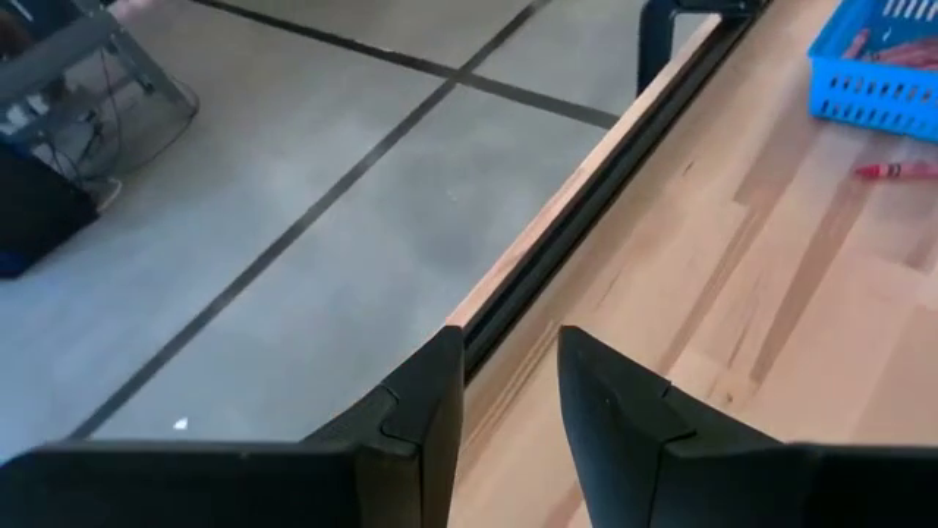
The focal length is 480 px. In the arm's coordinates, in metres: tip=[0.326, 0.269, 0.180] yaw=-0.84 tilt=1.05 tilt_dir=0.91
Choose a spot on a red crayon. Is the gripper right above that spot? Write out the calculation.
Red crayon: pixel (916, 169)
Going straight down, the gripper lands at: (593, 515)
Gap right in the image ~ 0.240 m
Gap up in the image ~ 0.191 m
Image right, in the arm's axes = (cos(yaw), sin(yaw)) = (cos(-0.84), sin(-0.84)) = (0.667, -0.745)
Image up, in the arm's axes = (-sin(yaw), cos(yaw)) = (0.745, 0.667)
Move = gap right * image right + gap up * image up = 0.240 * (0.667, -0.745) + 0.191 * (0.745, 0.667) = (0.302, -0.051) m
Goal = tip + move = (0.326, 0.269) + (0.302, -0.051) = (0.628, 0.218) m
Distance to move = sqrt(0.302**2 + (-0.051)**2) = 0.306 m
Lined up (within 0.02 m)? 0.306 >= 0.02, so no
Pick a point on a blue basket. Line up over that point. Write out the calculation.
Blue basket: pixel (868, 94)
Going straight down, the gripper lands at: (593, 515)
Gap right in the image ~ 0.218 m
Gap up in the image ~ 0.229 m
Image right, in the arm's axes = (cos(yaw), sin(yaw)) = (cos(-0.84), sin(-0.84)) = (0.667, -0.745)
Image up, in the arm's axes = (-sin(yaw), cos(yaw)) = (0.745, 0.667)
Move = gap right * image right + gap up * image up = 0.218 * (0.667, -0.745) + 0.229 * (0.745, 0.667) = (0.316, -0.010) m
Goal = tip + move = (0.326, 0.269) + (0.316, -0.010) = (0.642, 0.259) m
Distance to move = sqrt(0.316**2 + (-0.010)**2) = 0.316 m
Lined up already (within 0.02 m)? 0.316 >= 0.02, so no
